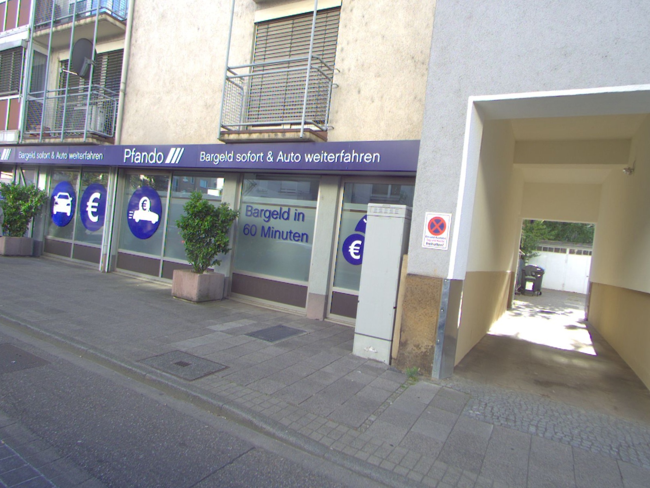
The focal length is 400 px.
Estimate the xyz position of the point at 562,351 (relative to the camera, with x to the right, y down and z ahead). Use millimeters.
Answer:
(4185, 1832, 6957)

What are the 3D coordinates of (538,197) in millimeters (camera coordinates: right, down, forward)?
(7105, -1502, 13269)

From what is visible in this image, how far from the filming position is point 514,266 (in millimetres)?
13637

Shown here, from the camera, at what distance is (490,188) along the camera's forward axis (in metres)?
6.38

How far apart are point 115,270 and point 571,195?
13497mm

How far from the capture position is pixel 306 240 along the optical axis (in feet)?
23.6

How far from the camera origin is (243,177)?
315 inches

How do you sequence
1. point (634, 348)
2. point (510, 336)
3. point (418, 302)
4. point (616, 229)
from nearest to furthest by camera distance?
point (418, 302)
point (634, 348)
point (510, 336)
point (616, 229)

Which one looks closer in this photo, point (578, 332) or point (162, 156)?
point (162, 156)

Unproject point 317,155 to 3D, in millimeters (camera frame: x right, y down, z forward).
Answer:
(-122, -1364, 6526)

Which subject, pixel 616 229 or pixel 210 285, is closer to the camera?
pixel 210 285

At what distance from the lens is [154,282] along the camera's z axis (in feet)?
29.7

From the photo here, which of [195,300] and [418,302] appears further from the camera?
[195,300]

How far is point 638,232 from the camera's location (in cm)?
680

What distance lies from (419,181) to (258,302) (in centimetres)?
375

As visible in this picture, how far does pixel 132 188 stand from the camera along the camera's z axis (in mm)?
9990

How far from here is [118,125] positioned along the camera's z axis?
32.0 feet

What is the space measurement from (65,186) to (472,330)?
35.9 ft

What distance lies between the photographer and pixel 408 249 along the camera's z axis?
198 inches

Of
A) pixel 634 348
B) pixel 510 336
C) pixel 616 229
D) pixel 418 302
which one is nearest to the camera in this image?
pixel 418 302

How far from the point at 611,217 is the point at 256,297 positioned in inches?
352

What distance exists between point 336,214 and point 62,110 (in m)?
7.83

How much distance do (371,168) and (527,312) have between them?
380 inches
